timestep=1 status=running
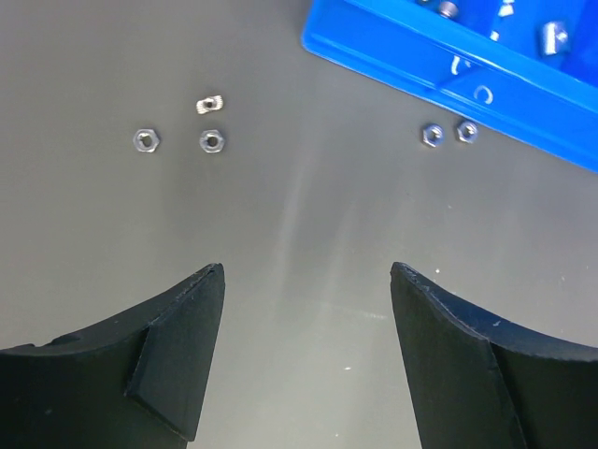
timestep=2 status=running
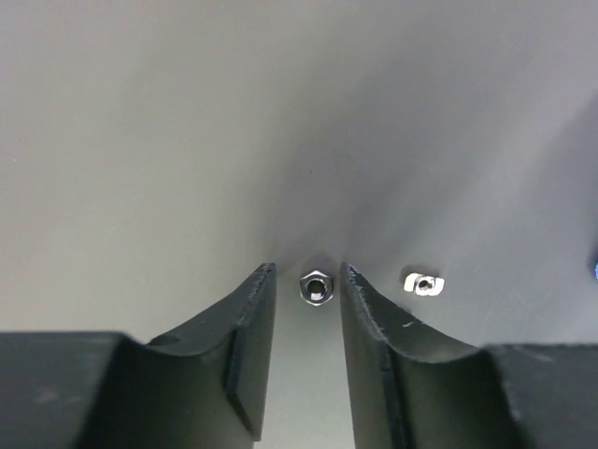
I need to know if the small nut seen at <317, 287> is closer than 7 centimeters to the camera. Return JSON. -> {"estimate": false}
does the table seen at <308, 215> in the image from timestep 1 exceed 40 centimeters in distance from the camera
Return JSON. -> {"estimate": false}
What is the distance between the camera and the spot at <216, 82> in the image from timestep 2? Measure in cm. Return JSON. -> {"estimate_cm": 14.4}
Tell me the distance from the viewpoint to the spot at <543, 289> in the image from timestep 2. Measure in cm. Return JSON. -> {"estimate_cm": 14.8}
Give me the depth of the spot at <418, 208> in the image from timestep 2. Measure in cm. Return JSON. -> {"estimate_cm": 14.6}
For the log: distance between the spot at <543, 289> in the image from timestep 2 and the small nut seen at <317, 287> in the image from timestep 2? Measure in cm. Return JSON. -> {"estimate_cm": 9.3}
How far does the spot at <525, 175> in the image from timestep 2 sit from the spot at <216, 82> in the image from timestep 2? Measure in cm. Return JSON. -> {"estimate_cm": 12.7}
